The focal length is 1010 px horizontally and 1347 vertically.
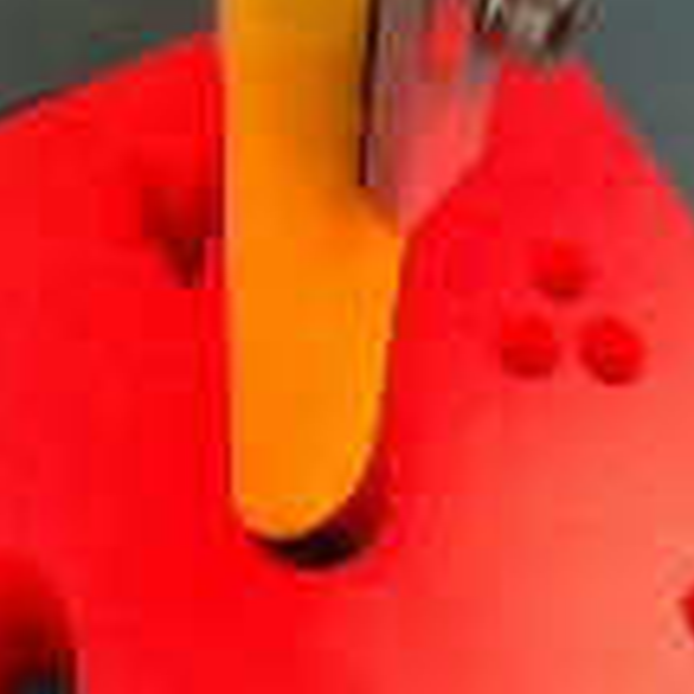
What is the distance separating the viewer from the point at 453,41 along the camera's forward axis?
0.11 meters

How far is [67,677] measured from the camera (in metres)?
0.24

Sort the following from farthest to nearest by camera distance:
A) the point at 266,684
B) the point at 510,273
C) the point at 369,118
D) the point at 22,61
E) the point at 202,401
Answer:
1. the point at 22,61
2. the point at 510,273
3. the point at 202,401
4. the point at 266,684
5. the point at 369,118

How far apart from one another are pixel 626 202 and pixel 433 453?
0.257ft

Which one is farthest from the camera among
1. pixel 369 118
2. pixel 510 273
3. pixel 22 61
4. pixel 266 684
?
pixel 22 61

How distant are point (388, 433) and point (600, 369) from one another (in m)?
0.06

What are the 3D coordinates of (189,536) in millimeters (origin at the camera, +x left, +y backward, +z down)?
(33, -212, 30)

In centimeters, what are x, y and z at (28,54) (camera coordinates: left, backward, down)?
(10.5, -32.5, -7.3)

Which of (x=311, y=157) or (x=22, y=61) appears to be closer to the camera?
(x=311, y=157)

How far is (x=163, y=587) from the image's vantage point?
8.13 inches

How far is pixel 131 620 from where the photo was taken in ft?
0.67

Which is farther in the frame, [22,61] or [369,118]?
[22,61]

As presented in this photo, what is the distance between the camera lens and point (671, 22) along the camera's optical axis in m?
0.37

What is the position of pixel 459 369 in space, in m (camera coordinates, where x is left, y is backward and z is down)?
(-0.026, -0.235, 0.004)

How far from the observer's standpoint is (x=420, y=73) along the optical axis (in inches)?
4.49

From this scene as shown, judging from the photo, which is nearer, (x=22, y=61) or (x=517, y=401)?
(x=517, y=401)

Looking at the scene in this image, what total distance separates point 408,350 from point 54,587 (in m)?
0.09

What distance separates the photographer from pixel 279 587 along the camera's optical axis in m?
0.21

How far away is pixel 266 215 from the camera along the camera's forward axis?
142 millimetres

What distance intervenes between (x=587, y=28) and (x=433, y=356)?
0.17 m

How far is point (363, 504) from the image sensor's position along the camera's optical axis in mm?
243

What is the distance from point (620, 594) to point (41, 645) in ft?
0.43
